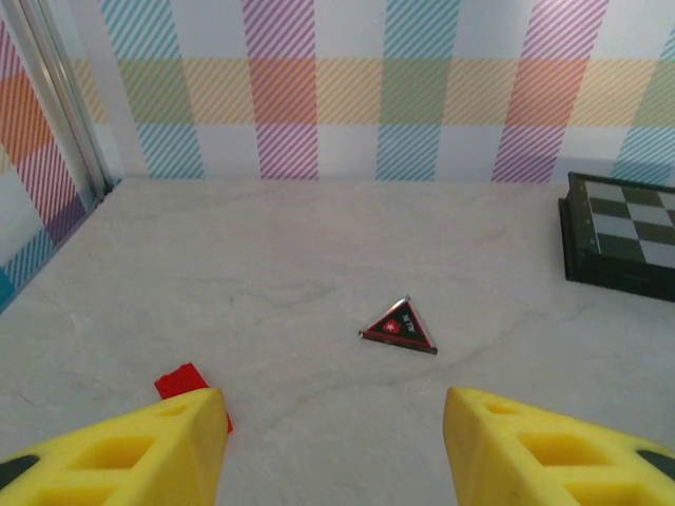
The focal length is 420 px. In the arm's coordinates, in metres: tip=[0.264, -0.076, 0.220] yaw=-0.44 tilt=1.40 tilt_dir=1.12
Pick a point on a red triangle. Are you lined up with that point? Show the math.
Red triangle: pixel (399, 327)
Going straight down, the gripper lands: below the image
Error right in the image ≈ 0.065 m
Error up in the image ≈ 0.212 m
Image right, in the arm's axes = (cos(yaw), sin(yaw)) = (cos(-0.44), sin(-0.44)) = (0.905, -0.426)
Image up, in the arm's axes = (-sin(yaw), cos(yaw)) = (0.426, 0.905)
Move = error right · image right + error up · image up = 0.065 · (0.905, -0.426) + 0.212 · (0.426, 0.905) = (0.149, 0.164) m
Target = tip + move = (0.264, -0.076) + (0.149, 0.164) = (0.413, 0.088) m
Distance to move = √(0.149² + 0.164²) = 0.222 m
Lined up (within 0.02 m)? 0.222 ≥ 0.02, so no
